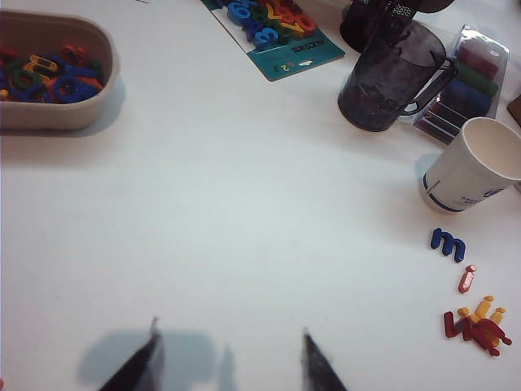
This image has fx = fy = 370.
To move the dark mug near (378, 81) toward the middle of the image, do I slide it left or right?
Left
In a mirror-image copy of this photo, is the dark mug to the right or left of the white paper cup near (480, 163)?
Right
